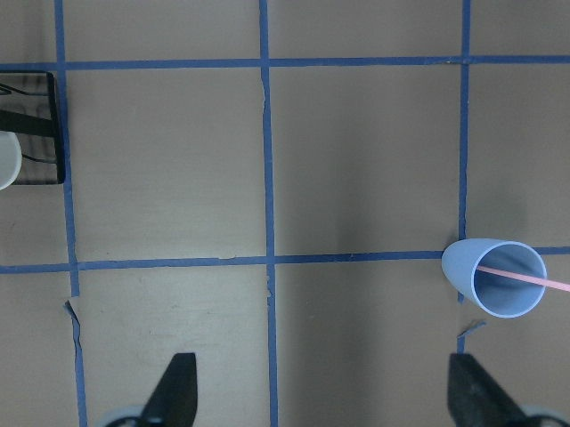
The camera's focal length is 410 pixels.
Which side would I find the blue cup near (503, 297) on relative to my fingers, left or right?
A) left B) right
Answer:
B)
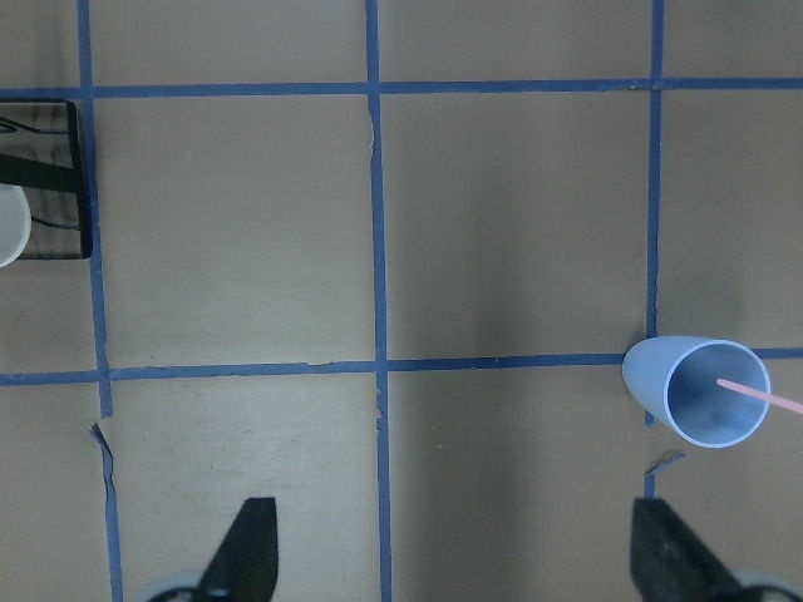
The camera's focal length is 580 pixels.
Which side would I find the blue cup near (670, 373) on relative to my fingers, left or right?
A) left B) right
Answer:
B)
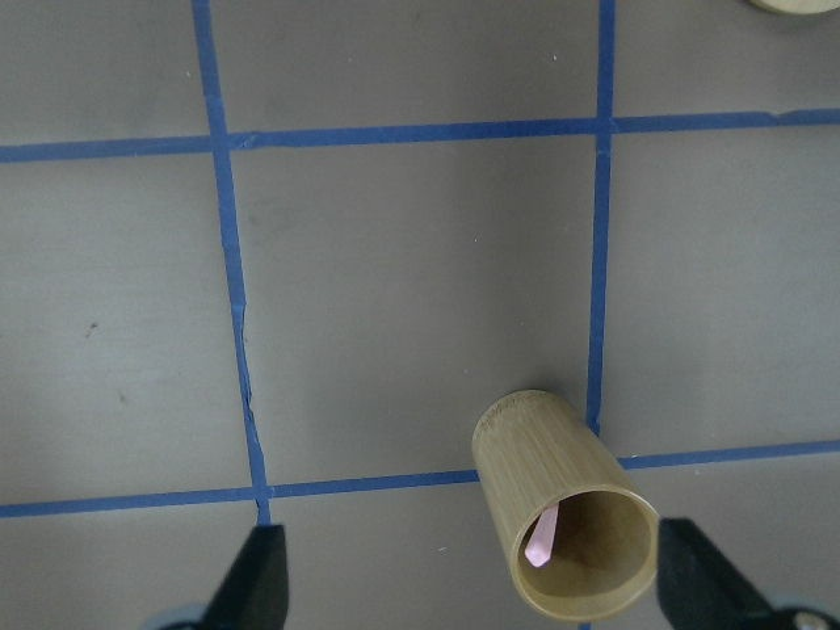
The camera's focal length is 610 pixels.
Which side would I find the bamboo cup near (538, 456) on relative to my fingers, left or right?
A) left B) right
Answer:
B)
